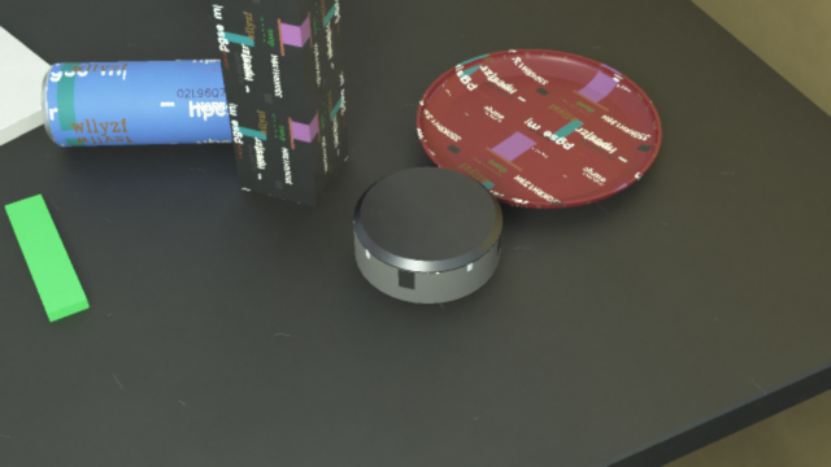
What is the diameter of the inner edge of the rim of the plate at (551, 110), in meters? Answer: Approximately 0.154 m
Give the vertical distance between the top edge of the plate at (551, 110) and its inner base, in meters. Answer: Approximately 0.011 m
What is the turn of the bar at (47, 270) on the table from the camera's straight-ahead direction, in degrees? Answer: Approximately 29 degrees
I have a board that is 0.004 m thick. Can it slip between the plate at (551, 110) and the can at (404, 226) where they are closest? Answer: Yes
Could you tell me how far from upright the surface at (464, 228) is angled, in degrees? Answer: Approximately 90 degrees
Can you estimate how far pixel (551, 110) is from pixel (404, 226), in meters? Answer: Approximately 0.175 m
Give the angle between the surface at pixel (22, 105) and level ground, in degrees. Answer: Approximately 0 degrees
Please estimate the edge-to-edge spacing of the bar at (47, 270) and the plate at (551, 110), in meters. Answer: Approximately 0.223 m
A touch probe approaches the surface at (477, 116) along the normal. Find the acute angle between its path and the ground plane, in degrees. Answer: Approximately 90 degrees
